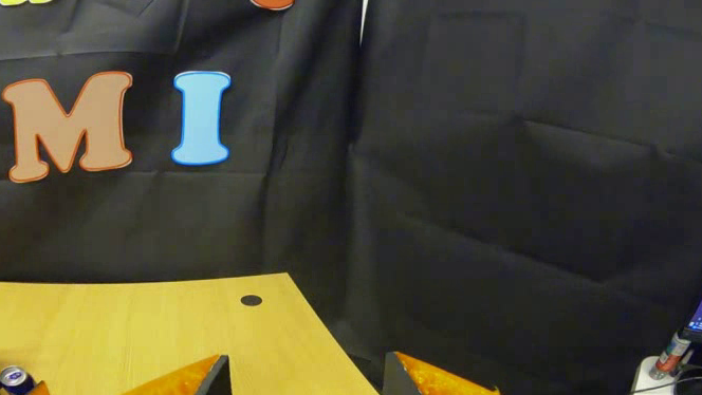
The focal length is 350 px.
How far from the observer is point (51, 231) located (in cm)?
68.4

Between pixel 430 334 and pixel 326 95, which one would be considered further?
pixel 326 95

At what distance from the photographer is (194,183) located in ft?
3.04

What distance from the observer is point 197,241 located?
0.95m

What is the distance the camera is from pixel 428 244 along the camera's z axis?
3.181 ft

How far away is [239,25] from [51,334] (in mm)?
1080

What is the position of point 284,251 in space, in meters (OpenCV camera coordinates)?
(-0.219, 0.205, 1.141)

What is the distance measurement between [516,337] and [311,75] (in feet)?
3.47

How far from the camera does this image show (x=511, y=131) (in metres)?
0.76

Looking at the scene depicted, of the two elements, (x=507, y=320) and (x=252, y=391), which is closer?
(x=252, y=391)

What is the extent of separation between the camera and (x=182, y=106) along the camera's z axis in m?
0.87

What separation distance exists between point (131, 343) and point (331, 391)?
1.370 feet

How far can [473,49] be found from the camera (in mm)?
822

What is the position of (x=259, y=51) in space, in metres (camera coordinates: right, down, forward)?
(-0.263, -0.527, 0.977)

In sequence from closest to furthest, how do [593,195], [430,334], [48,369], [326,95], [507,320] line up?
[48,369]
[593,195]
[507,320]
[430,334]
[326,95]

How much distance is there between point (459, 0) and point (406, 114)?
44.8cm

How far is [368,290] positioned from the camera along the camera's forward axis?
1.19 meters
